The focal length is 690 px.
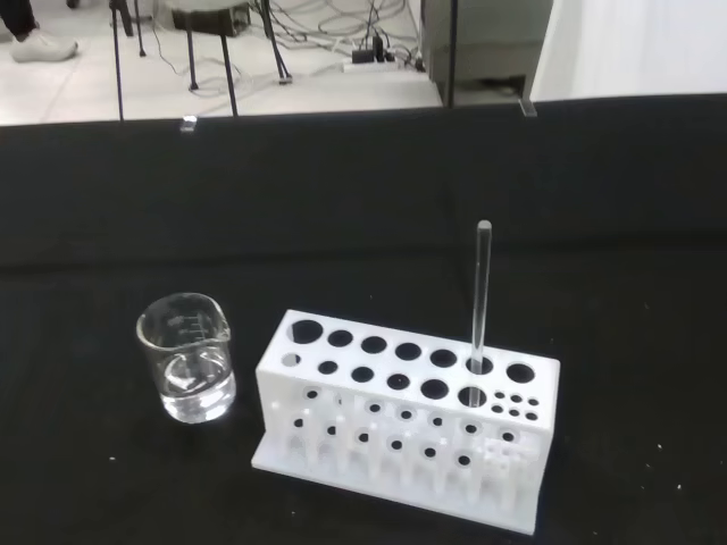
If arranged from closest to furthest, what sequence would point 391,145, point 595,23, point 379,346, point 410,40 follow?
1. point 379,346
2. point 391,145
3. point 595,23
4. point 410,40

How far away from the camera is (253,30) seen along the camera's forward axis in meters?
3.239

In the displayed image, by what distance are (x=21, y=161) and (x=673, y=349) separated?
840 millimetres

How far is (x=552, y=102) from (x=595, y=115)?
0.068m

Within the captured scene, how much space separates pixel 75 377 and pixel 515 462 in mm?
413

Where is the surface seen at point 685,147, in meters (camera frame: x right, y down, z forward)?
(0.430, -0.171, 0.945)

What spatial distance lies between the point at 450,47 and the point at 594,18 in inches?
22.64

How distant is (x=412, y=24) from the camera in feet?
10.592

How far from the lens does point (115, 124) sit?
3.351ft

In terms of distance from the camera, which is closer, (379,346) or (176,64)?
(379,346)

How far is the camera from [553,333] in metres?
0.685

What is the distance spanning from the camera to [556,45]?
2.106m

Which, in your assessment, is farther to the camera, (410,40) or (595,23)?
(410,40)

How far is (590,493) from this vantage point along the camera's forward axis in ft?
1.815

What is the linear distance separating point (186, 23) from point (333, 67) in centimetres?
60.6

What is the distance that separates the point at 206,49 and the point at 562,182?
97.65 inches

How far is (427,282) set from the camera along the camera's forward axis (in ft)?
2.451

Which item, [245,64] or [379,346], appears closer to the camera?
[379,346]

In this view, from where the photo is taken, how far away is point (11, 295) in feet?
2.442

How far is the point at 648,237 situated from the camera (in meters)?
0.797

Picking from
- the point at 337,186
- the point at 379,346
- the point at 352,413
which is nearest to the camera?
the point at 352,413

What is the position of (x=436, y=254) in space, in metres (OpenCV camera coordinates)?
(0.079, -0.021, 0.782)

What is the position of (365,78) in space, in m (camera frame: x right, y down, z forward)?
(-0.007, -0.798, 2.845)
